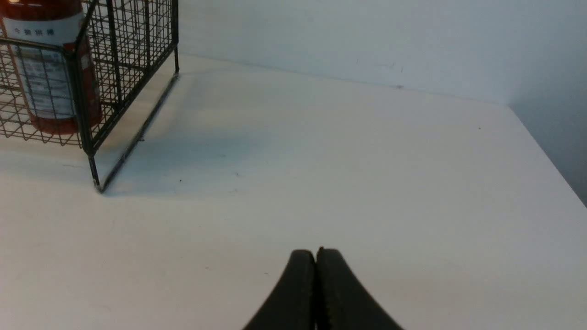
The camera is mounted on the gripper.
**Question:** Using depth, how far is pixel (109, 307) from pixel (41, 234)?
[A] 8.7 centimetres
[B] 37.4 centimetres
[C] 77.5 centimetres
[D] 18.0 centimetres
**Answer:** [A]

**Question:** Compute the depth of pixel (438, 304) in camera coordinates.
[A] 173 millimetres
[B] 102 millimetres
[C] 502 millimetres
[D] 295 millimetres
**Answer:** [D]

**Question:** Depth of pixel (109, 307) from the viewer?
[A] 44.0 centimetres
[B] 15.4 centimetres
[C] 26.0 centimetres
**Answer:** [C]

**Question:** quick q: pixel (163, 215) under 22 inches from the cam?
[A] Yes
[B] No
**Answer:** [A]

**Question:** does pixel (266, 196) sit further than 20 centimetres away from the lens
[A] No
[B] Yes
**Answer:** [B]

